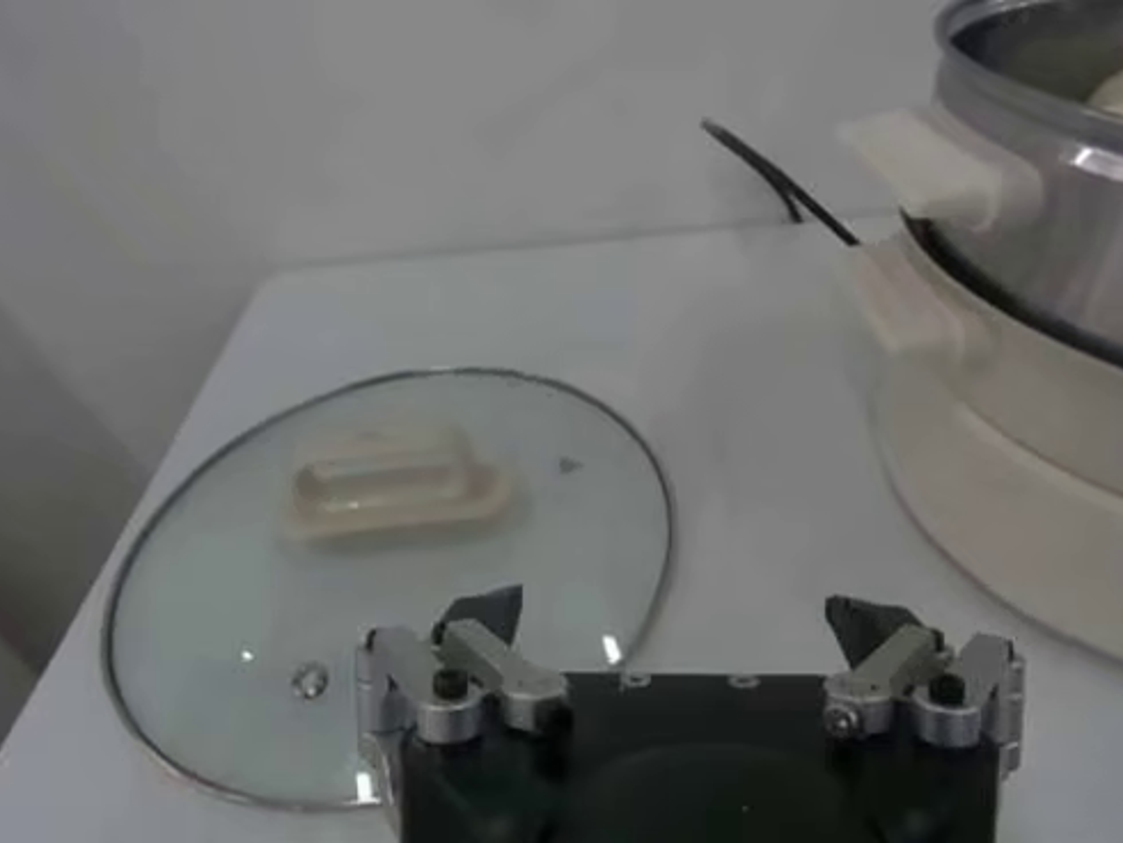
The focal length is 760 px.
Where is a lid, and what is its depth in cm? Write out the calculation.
Pixel: (436, 486)
Edges: (125, 721), (634, 433)
Apparent size = √((634 − 125)² + (721 − 433)²) = 585 px
Physical size ≈ 28.6 cm
Depth = focal length × physical size / apparent size = 760 × 28.6 / 585 = 37.2 cm
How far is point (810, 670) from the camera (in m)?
0.34
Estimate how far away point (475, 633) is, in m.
0.18
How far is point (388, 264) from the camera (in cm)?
63.4
